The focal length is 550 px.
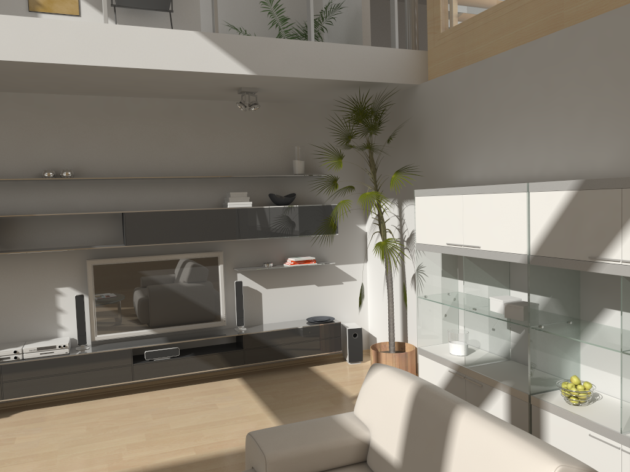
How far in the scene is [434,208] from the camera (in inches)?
159

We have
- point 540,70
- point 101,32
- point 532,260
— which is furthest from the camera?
point 101,32

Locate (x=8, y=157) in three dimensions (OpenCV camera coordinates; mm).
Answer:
(-2605, -673, 4644)

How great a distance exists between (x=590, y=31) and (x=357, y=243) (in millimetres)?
3237

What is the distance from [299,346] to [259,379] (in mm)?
498

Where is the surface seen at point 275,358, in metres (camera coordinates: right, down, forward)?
(-0.39, 1.19, 5.31)

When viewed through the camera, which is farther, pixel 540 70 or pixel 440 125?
pixel 440 125

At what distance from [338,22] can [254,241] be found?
9.46 feet

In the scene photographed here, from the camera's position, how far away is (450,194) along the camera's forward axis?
12.7ft

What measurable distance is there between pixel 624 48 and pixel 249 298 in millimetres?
3817

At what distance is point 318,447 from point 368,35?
466 centimetres

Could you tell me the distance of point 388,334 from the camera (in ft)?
18.4

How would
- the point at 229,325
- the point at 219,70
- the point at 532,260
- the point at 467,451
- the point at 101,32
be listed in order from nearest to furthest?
the point at 467,451
the point at 532,260
the point at 101,32
the point at 219,70
the point at 229,325

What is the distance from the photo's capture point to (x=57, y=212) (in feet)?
15.8

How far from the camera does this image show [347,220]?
5866mm

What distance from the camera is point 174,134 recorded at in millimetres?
5148

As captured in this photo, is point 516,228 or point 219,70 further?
point 219,70

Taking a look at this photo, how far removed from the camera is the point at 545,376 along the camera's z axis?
327cm

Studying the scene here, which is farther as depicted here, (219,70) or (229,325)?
(229,325)

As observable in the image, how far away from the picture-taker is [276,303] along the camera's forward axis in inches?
221

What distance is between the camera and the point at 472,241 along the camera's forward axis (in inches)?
144

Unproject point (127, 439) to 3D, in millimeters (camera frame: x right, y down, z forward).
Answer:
(-1367, 1488, 3981)

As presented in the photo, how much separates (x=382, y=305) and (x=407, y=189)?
4.30 ft
